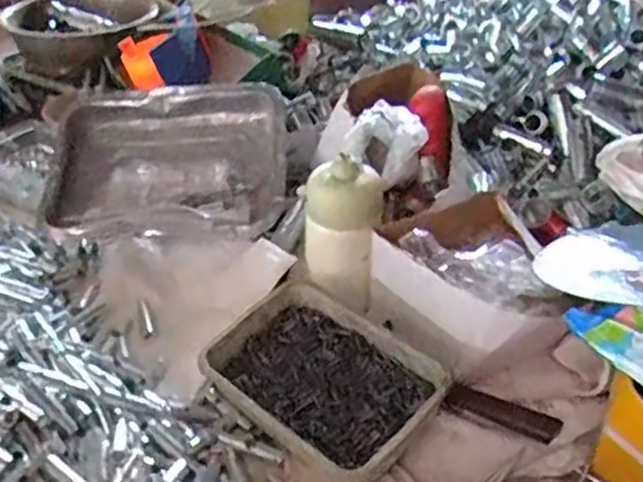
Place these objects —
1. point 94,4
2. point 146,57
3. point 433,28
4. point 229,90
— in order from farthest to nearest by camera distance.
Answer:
point 94,4 → point 433,28 → point 146,57 → point 229,90

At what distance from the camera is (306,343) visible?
0.599 m

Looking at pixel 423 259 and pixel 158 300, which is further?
pixel 158 300

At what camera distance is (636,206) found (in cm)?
68.5

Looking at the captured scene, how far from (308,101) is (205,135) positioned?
13.4 centimetres

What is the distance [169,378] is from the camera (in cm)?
60.2

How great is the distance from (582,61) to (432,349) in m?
0.404

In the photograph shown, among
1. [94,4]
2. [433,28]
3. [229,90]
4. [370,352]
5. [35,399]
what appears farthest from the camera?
[94,4]

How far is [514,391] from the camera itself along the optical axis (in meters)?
0.613

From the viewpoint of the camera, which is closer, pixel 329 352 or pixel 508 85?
pixel 329 352

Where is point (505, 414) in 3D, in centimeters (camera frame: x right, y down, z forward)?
(14.4, 13.5, 55.7)

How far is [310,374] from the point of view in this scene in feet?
1.886

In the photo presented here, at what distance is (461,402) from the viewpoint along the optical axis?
57.2cm

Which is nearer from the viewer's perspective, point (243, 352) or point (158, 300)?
point (243, 352)

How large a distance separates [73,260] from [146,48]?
331 mm

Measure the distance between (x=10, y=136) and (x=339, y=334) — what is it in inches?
23.08

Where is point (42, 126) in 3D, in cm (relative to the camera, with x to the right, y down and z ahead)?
(-34.9, -14.3, 90.3)

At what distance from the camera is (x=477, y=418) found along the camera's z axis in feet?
1.854

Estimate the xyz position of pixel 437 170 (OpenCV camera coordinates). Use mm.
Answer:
(112, -69, 694)

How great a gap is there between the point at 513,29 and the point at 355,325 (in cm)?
47.2

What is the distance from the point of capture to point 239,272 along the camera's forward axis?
0.677 meters

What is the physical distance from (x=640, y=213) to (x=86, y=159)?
57.0 centimetres

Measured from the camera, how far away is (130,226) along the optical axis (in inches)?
28.88
